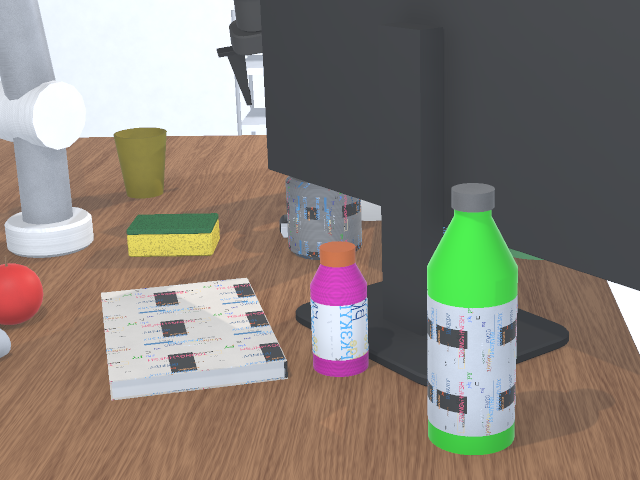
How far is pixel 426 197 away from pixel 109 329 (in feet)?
1.021

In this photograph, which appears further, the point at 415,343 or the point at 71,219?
the point at 71,219

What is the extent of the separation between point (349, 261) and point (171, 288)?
0.258 meters

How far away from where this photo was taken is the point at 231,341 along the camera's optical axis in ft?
3.215

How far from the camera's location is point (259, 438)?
843 millimetres

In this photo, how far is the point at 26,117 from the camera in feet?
4.023

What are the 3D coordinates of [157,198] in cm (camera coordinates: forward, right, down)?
(150.6, -21.9, -5.6)

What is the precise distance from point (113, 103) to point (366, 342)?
338.3 cm

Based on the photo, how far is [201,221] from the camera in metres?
1.281

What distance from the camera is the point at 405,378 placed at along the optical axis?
3.071ft

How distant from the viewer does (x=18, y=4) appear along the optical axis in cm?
119.8

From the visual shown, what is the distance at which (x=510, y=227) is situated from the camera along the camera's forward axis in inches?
35.91

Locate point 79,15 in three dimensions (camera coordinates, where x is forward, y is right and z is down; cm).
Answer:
(408.9, -87.9, -82.1)

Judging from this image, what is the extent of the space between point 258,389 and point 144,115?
336.5 centimetres

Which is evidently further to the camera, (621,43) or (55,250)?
(55,250)

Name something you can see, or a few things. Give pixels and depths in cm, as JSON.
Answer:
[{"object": "book", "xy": [188, 339], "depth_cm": 98.8}, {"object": "cup", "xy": [142, 160], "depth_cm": 148.6}]

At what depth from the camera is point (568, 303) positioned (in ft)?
3.567

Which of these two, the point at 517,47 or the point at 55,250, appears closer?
the point at 517,47
